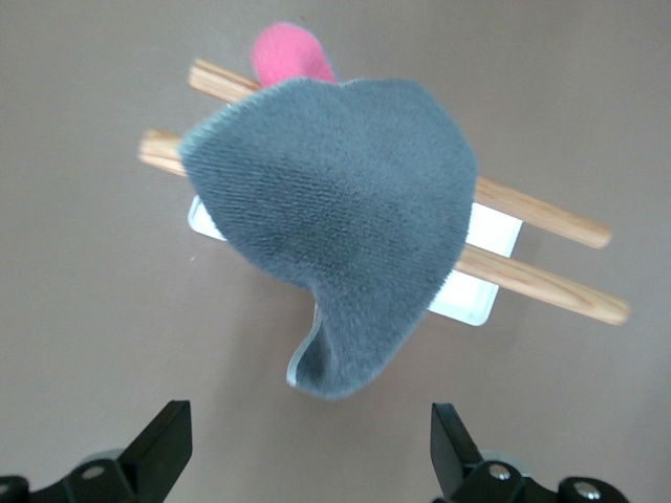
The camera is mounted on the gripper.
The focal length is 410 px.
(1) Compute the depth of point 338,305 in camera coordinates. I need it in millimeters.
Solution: I'd say 128 millimetres.
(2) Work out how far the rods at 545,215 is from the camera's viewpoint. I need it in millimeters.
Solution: The camera is 217 millimetres from the rods at 545,215.
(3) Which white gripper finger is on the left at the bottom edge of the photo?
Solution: Neither finger is white; the gripper finger at the bottom left is black.
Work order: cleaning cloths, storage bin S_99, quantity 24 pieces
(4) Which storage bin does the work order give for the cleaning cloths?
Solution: Bin S_99
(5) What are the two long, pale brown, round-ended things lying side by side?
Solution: Wooden rods
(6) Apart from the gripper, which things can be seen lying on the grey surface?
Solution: There is a blue-grey cloth, a fuzzy pink item, two wooden rods and a flat white object.
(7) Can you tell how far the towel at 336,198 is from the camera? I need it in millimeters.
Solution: Around 124 millimetres.
